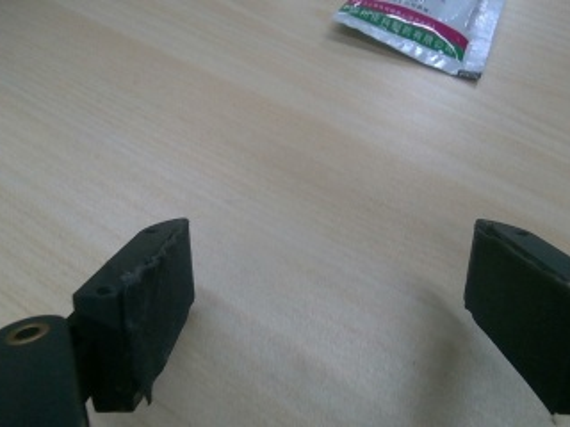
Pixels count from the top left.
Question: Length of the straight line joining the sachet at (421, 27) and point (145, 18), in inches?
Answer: That's roughly 4.9in.

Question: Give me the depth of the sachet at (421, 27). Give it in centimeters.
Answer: Around 16.7cm.

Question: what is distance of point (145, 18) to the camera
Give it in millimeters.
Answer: About 176mm from the camera.

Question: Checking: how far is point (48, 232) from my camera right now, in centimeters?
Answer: Depth: 11.8cm.

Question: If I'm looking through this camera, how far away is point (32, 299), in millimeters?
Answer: Roughly 107mm.

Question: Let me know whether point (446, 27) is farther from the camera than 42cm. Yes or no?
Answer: no

